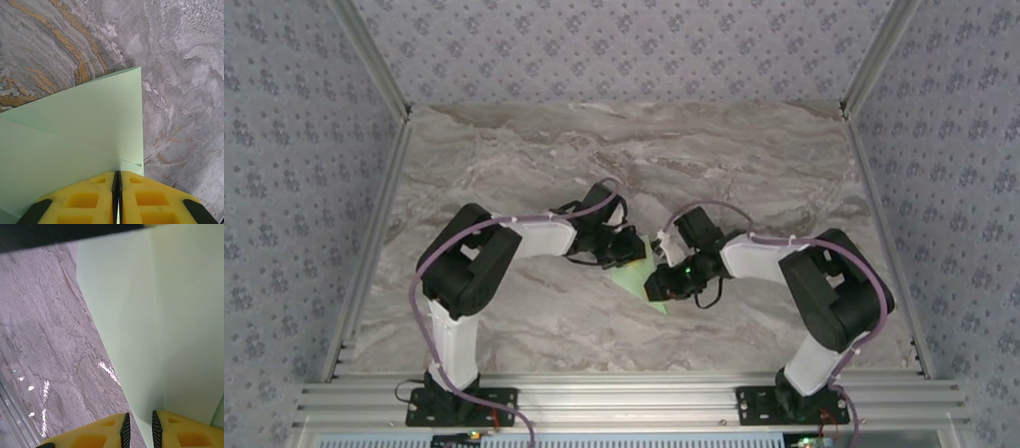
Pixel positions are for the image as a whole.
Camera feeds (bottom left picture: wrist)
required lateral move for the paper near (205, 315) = Right.
